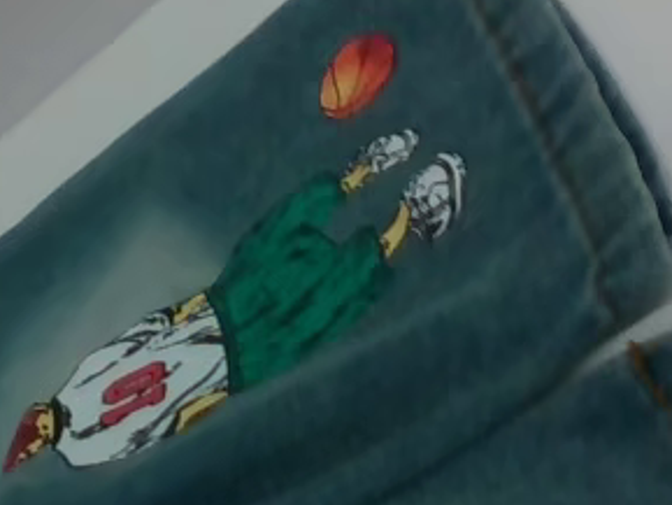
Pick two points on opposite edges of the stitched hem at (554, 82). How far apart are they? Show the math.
Actual span ≈ 2.1 cm
Edges: (517, 100), (599, 61)
Apparent span = √((599 - 517)² + (100 - 61)²) = 91 px
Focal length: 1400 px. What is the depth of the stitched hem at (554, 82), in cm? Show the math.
Depth = focal length × actual span / apparent span = 1400 × 2.1 / 91 = 32.3 cm
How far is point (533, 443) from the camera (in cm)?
30.7
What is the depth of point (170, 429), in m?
0.397
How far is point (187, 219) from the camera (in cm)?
44.7
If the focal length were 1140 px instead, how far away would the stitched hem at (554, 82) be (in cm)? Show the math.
Depth = focal length × actual span / apparent span = 1140 × 2.1 / 91 = 26.3 cm
